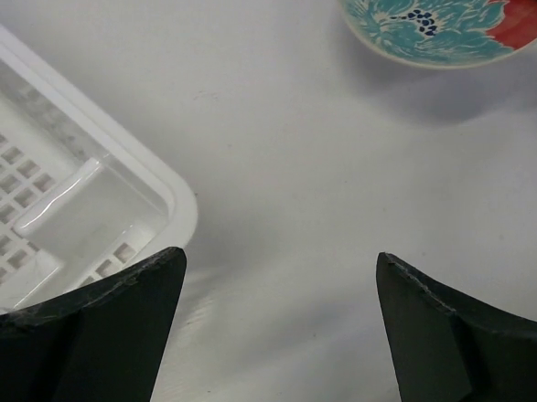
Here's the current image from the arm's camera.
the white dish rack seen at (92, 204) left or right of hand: Left
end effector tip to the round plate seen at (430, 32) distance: 12.6 in
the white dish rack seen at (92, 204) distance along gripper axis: 3.5 in
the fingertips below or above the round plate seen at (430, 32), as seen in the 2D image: Below
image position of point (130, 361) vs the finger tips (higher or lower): Lower
